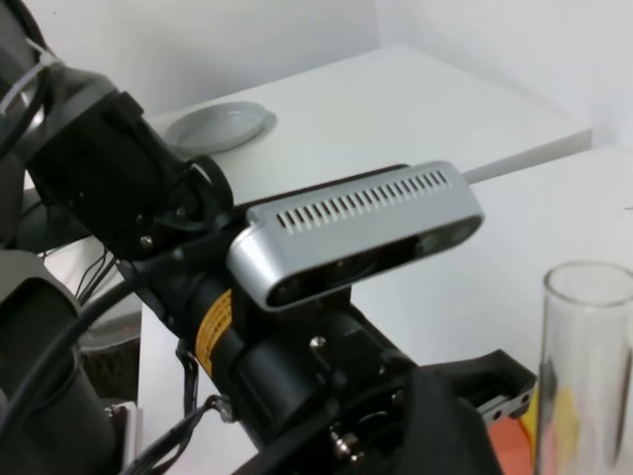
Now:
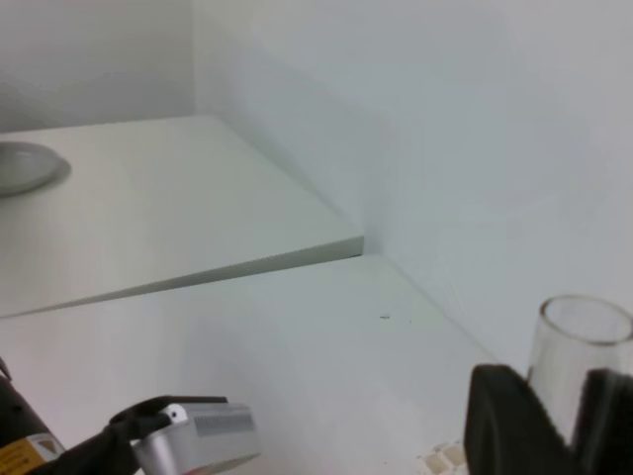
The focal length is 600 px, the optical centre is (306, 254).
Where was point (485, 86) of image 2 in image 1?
out of view
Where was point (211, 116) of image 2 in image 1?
[399, 44]
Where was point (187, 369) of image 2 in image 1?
[417, 277]
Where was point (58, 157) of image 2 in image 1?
[264, 110]
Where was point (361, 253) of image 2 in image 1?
[591, 146]
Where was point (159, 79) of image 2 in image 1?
[344, 20]
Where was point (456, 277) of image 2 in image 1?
out of view
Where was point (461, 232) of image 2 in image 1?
out of view
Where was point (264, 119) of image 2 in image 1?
[458, 30]
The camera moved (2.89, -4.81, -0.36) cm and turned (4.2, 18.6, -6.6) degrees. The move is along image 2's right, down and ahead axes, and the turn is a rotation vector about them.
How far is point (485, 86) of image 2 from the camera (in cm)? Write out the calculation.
Match in image 1: out of view, so can't triangulate
Depth ≈ 63.2 cm
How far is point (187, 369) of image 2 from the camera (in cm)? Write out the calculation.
Match in image 1: (417, 277)
Lens distortion: small
Corrected for the turn = (417, 277) rotated by (-4.2, -18.6, 6.6) degrees = (215, 323)
Parallax in y = 323 - 369 = -46 px
Pixels from centre = 323 - 254 = 69 px
Depth = (focal length * move down - pixels from centre * move ahead) / parallax = (600 * (-4.81) - 69 * (-0.36)) / (-46) = (-2886 - (-24.84)) / (-46) = -2861.16 / (-46) = 62.2 cm
